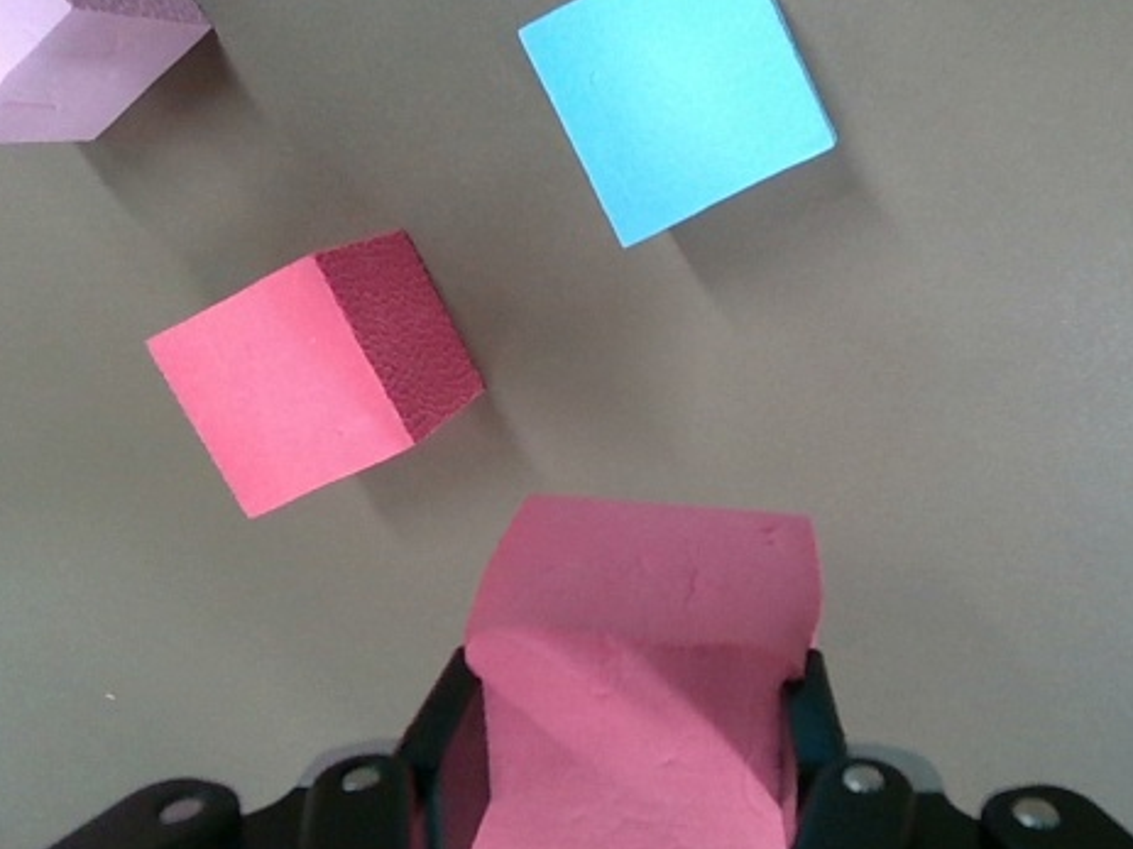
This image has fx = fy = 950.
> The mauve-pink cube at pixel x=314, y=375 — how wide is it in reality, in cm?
About 8.2 cm
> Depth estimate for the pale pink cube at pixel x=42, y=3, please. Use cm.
About 24.9 cm
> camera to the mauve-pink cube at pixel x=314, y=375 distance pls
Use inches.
About 10.4 in
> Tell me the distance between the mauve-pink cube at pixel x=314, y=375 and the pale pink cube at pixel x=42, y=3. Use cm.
About 12.0 cm
